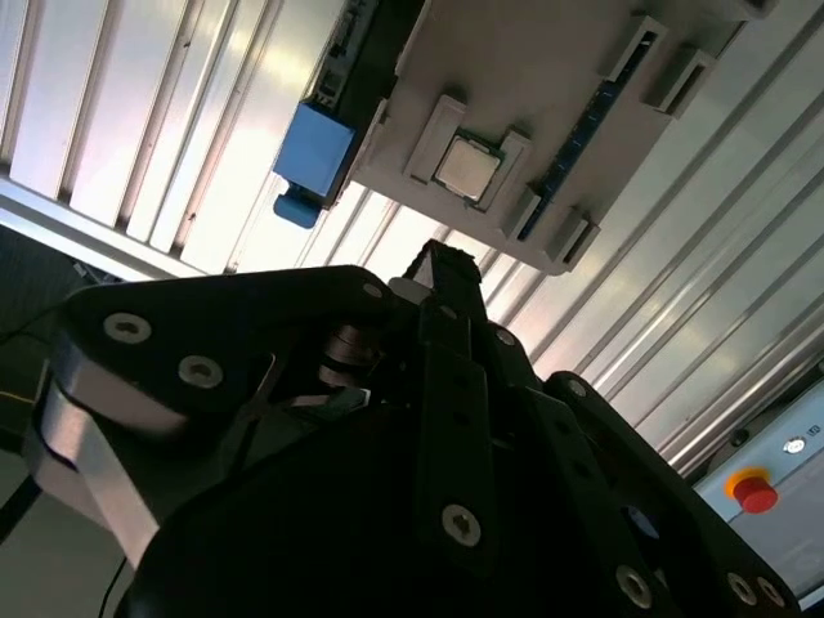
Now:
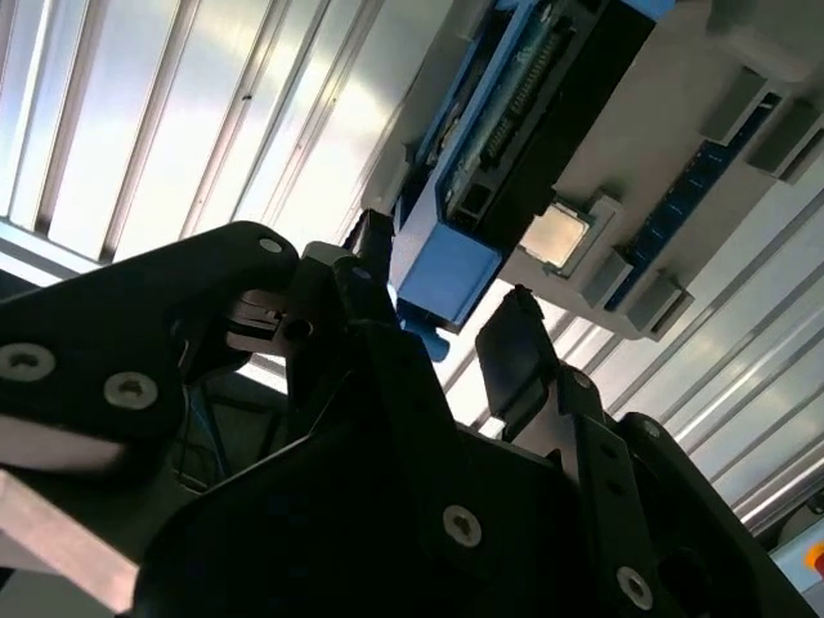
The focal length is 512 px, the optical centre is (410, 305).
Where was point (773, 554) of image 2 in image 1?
[697, 487]
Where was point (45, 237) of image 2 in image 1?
[7, 177]
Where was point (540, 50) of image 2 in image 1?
out of view
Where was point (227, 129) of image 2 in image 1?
[169, 76]
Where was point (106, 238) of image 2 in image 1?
[62, 181]
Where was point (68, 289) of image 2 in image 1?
on the gripper
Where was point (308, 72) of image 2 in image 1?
[239, 20]
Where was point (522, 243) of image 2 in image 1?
[441, 179]
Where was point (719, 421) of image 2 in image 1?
[643, 359]
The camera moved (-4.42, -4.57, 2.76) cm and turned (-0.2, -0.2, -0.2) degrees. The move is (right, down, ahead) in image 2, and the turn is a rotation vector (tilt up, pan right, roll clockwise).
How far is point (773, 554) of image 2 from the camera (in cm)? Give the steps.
Match in image 1: (697, 487)
Lens distortion: small
Without the rotation = (697, 487) rotated by (0.2, 0.2, 0.2) degrees = (698, 486)
Shift in x = 698 − 773 = -75 px
Pixels from centre = 698 − 410 = 288 px
Depth = (focal length × move right − pixels from centre × move ahead) ÷ shift = (512 × (-4.42) − 288 × 2.76) ÷ (-75) = (-2263.04 − 794.88) ÷ (-75) = -3057.92 ÷ (-75) = 40.8 cm
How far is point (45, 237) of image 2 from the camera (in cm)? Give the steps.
Match in image 1: (7, 177)
Lens distortion: small
Without the rotation = (7, 177) rotated by (0.2, 0.2, 0.2) degrees = (10, 174)
Shift in y = 174 − 237 = -63 px
Pixels from centre = 174 − 305 = -131 px
Depth = (focal length × move down − pixels from centre × move ahead) ÷ shift = (512 × (-4.57) − (-131) × 2.76) ÷ (-63) = (-2339.84 − (-361.56)) ÷ (-63) = -1978.28 ÷ (-63) = 31.4 cm
